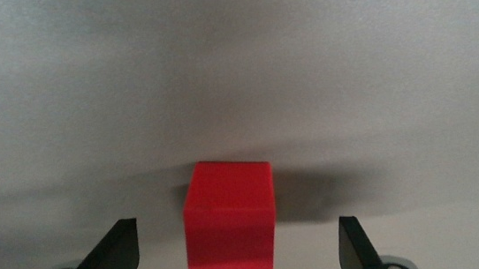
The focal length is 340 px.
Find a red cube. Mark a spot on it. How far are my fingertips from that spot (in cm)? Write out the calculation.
Where the fingertips would meet: pixel (238, 223), depth ≈ 16.4 cm
Red cube: pixel (230, 216), depth ≈ 13.0 cm
Ahead = object depth - fingertip depth = 13.0 - 16.4 = -3.4 cm
Right of the fingertips ≈ -0.1 cm
Down from the fingertips ≈ -1.5 cm
Distance = sqrt(ahead^2 + right^2 + down^2) = sqrt((-3.4)^2 + (-0.1)^2 + (-1.5)^2) = 3.7 cm
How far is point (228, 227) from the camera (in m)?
0.131
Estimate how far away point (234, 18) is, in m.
0.132
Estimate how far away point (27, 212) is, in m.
0.162
